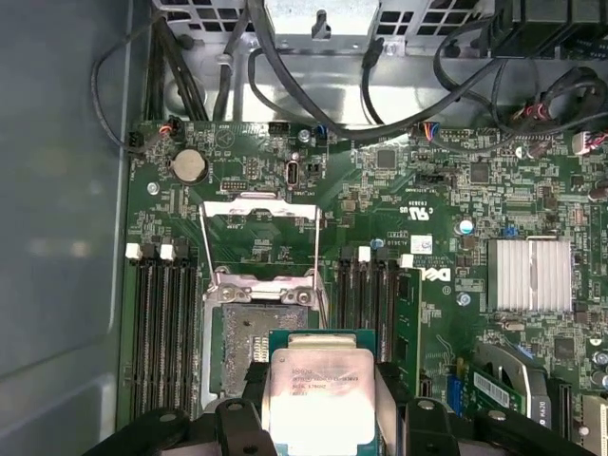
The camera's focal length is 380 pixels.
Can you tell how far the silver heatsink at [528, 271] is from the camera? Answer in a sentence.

It's 9 inches away.

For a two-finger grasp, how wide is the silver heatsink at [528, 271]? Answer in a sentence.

I'd put it at 2 inches.

